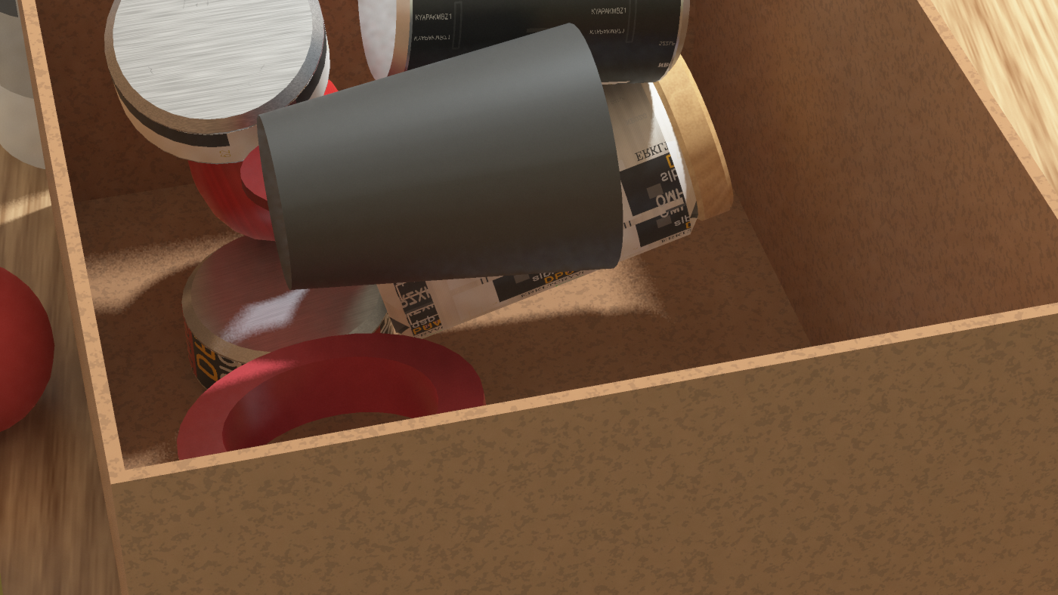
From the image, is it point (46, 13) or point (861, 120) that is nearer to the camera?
point (861, 120)

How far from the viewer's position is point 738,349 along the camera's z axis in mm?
1058

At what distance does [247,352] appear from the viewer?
100.8cm

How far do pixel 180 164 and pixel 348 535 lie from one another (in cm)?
43.0

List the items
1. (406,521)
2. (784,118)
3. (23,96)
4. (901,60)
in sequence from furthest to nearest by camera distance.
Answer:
(23,96) > (784,118) > (901,60) > (406,521)

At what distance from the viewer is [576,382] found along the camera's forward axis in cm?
104.4

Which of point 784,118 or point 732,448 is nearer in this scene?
point 732,448

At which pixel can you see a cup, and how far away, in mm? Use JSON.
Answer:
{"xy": [449, 171], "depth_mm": 838}

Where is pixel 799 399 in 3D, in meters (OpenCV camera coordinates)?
(0.079, 0.030, 0.746)

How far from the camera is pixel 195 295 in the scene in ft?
3.39

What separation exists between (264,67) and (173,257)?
15.5 cm

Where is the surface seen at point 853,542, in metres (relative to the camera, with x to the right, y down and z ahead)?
(0.101, 0.076, 0.795)

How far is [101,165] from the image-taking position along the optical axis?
3.683 ft

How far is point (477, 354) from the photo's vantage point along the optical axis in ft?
3.47

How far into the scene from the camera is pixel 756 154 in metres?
1.09

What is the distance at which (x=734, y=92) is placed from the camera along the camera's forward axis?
43.64 inches

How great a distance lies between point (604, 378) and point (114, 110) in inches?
9.71

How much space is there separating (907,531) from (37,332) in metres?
0.38
